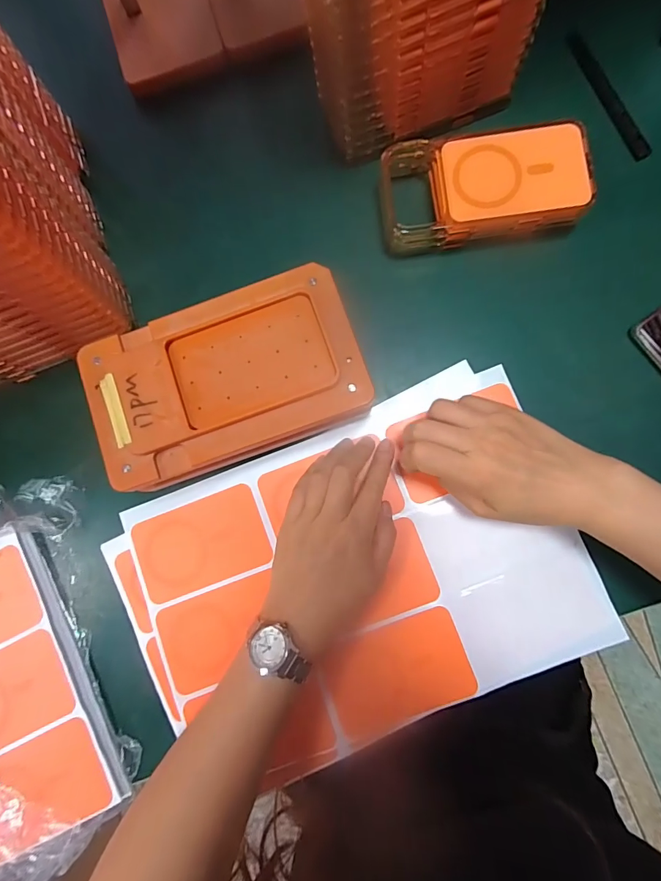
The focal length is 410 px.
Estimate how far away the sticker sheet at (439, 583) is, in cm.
33.2
